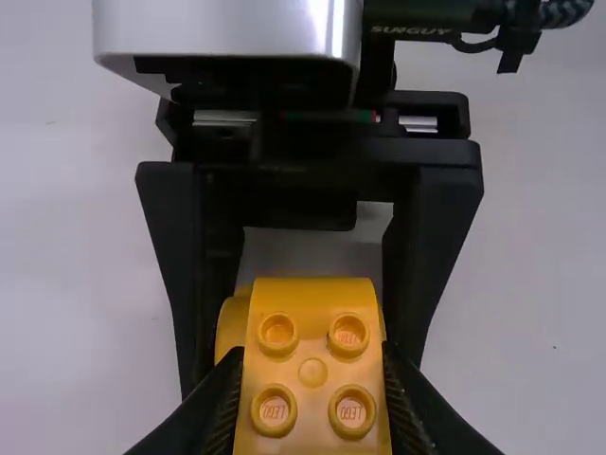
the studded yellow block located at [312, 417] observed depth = 0.08m.
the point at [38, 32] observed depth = 0.29m.
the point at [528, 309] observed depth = 0.16m.
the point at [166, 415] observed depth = 0.13m.
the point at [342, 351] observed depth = 0.09m.
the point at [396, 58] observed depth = 0.28m.
